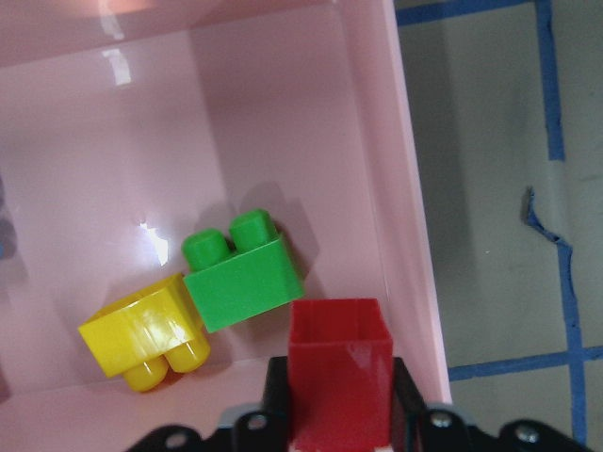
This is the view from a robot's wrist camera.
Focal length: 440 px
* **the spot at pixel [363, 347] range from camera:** 5 inches
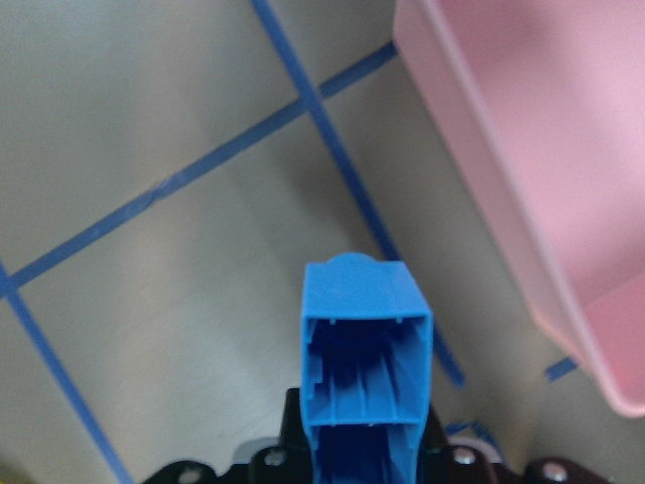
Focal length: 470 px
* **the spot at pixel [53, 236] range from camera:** 12 inches
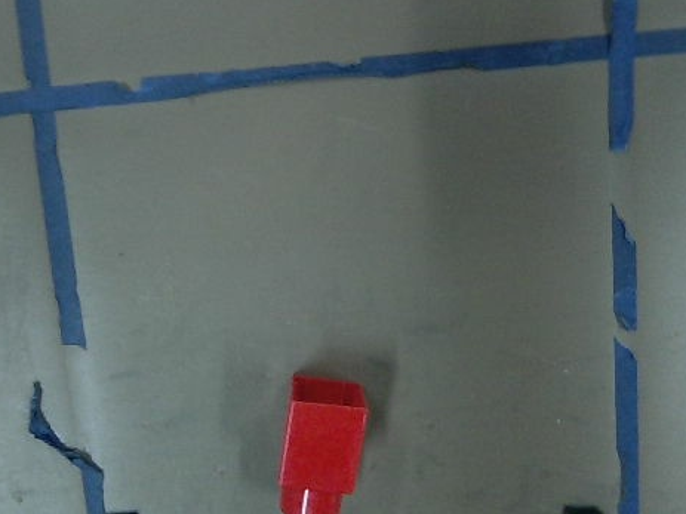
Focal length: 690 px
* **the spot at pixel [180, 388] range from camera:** 12 inches
